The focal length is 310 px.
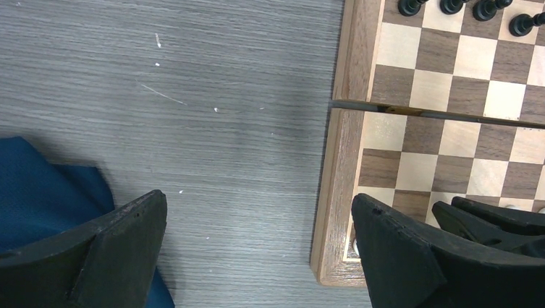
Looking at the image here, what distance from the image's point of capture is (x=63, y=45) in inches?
9.00

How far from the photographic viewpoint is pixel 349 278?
253 mm

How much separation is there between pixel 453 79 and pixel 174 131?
21.8 centimetres

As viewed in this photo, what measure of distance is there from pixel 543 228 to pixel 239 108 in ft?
0.67

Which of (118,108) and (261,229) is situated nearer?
(118,108)

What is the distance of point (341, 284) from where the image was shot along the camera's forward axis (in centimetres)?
25.3

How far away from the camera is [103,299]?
0.09 m

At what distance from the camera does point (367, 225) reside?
126 mm

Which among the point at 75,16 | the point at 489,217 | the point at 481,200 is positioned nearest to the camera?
the point at 489,217

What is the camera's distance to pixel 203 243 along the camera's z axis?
0.26 meters

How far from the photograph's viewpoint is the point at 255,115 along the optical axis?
9.93 inches

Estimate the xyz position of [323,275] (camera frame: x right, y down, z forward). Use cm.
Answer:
(4.1, 9.8, 25.0)

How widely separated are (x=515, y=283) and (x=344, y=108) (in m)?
0.21

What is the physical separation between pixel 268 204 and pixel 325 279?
7.6 centimetres

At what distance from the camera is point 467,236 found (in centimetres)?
19.5

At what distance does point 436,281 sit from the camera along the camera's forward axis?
0.252 feet

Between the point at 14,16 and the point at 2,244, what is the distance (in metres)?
0.16

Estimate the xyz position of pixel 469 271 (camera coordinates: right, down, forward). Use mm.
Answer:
(41, 24, 65)

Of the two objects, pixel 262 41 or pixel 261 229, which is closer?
pixel 262 41

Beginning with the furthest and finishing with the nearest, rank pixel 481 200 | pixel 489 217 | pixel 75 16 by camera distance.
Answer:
pixel 481 200 → pixel 75 16 → pixel 489 217

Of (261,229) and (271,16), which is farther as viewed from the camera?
(261,229)

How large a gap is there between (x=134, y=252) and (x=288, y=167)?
166 mm

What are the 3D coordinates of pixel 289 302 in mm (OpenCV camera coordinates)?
(15, 134, 278)
